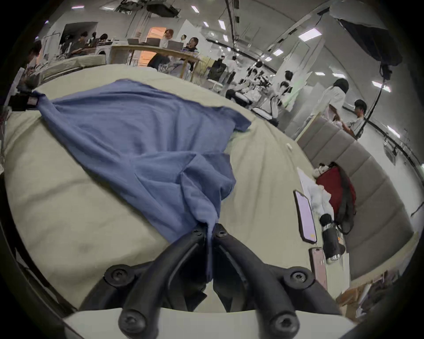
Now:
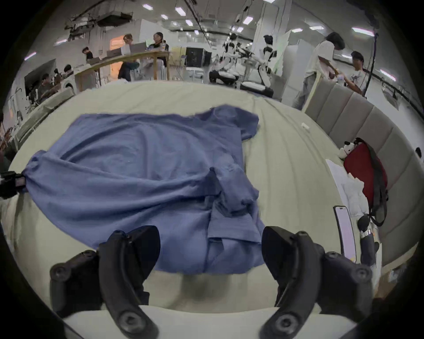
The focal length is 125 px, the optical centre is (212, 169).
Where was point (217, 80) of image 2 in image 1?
[232, 99]
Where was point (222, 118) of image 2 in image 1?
[226, 114]
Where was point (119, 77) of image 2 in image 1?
[149, 65]
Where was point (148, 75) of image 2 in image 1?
[174, 72]
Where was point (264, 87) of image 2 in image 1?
[271, 117]
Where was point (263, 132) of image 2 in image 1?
[251, 134]
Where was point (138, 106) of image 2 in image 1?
[170, 90]
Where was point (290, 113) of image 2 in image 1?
[281, 136]
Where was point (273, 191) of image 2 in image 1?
[246, 157]
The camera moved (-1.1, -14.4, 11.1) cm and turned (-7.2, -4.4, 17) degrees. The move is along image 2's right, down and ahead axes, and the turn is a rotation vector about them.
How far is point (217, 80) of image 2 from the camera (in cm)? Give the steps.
Same point in image 1: (232, 99)
Lens distortion: too large to triangulate
Estimated depth ~ 272.0 cm
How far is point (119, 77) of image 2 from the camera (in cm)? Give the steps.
Same point in image 1: (149, 65)
Lens distortion: too large to triangulate
Estimated depth ~ 150.4 cm
